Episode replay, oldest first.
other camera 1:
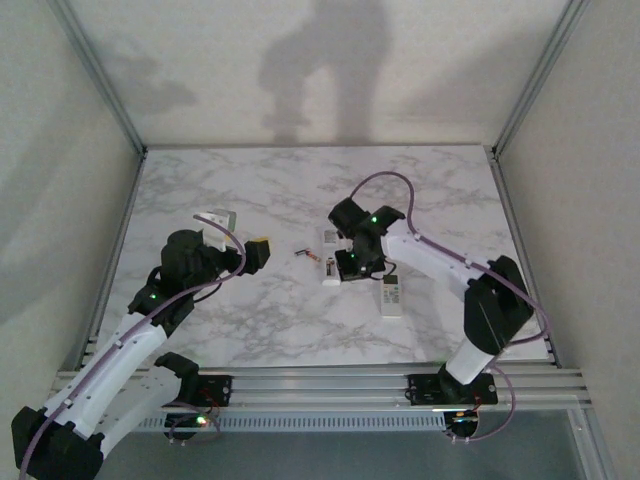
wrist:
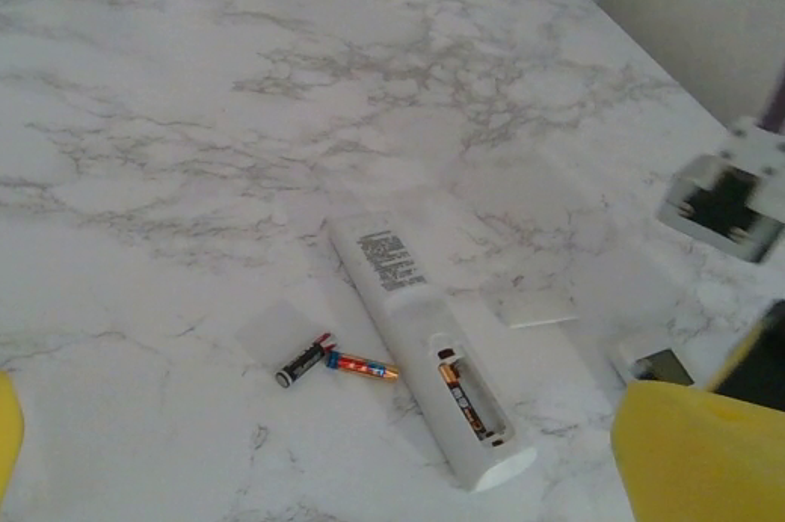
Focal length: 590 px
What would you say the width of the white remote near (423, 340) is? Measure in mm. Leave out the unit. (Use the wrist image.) 48
